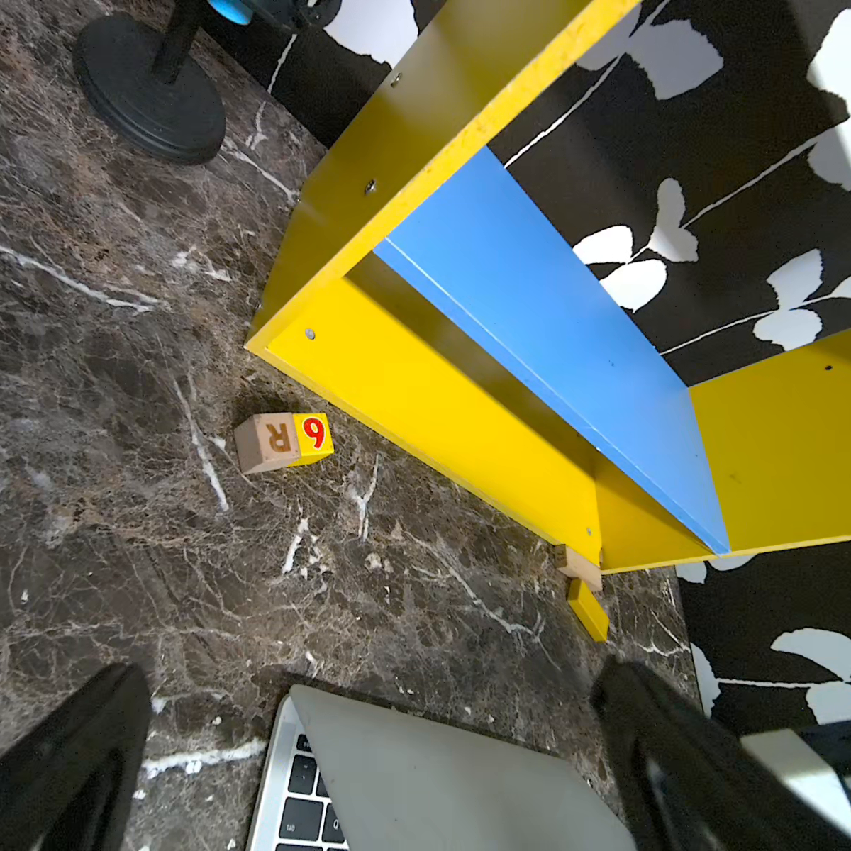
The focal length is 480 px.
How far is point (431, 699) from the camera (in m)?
0.357
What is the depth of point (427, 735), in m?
0.326
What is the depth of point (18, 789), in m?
0.064
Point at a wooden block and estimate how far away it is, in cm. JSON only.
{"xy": [585, 604], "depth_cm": 52.3}
